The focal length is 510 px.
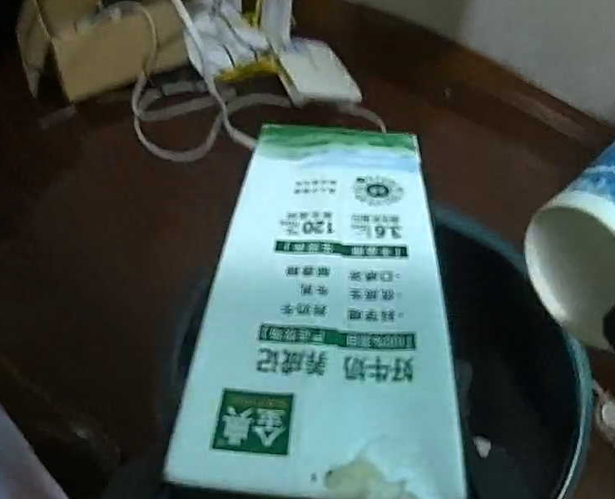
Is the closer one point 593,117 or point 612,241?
point 612,241

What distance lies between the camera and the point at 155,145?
26.22 inches

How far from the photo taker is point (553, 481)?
231mm

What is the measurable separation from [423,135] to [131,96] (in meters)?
0.444

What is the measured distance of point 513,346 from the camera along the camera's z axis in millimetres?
328

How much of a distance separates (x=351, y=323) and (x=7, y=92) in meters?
0.849

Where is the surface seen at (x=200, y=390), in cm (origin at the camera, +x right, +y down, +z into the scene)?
(-2.1, 2.7, 9.4)

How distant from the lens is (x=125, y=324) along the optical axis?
517 mm

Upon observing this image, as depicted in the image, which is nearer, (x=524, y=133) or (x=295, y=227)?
(x=295, y=227)

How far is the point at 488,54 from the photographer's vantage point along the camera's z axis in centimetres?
75.6

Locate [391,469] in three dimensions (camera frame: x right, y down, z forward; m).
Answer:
(0.015, 0.038, 0.082)

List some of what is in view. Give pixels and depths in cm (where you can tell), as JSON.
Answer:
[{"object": "dark round trash bin", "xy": [529, 303]}, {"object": "cardboard box", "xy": [96, 29], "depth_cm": 64.4}]

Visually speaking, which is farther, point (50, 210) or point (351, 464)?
point (50, 210)

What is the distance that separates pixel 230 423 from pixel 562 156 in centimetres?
81.7

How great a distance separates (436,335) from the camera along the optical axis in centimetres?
10.3

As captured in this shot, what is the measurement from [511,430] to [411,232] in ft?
0.862

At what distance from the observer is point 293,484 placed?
8.0 centimetres

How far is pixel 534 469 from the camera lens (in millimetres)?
269
